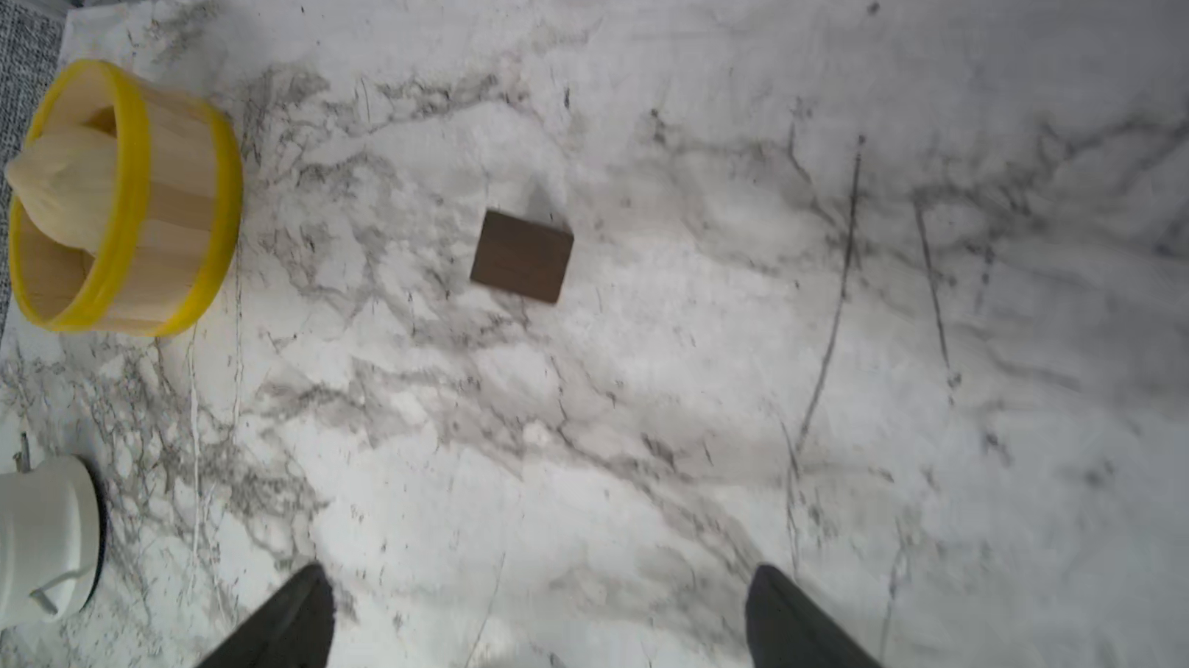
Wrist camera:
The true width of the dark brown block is 4 centimetres.
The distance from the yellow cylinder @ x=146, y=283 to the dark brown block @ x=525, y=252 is 25 centimetres.
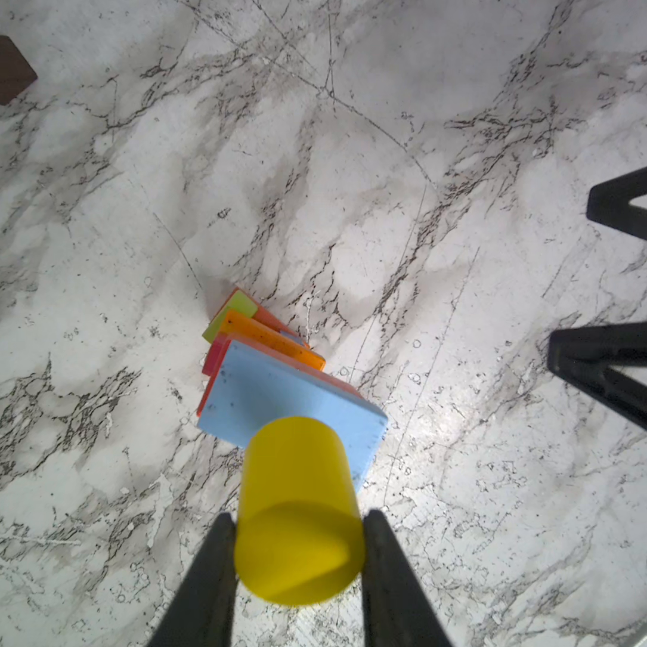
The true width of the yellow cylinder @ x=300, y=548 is 3 centimetres.
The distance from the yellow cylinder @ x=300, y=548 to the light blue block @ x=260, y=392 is 5 centimetres.
